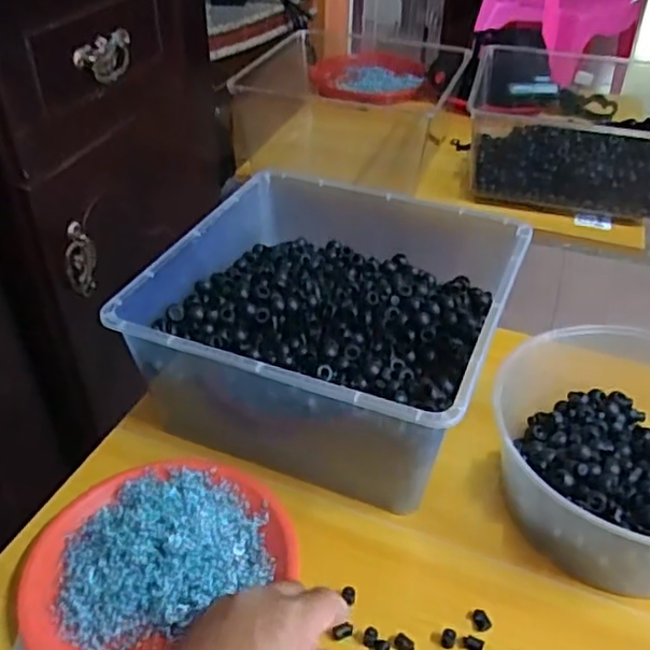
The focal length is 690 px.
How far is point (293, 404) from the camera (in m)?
0.593
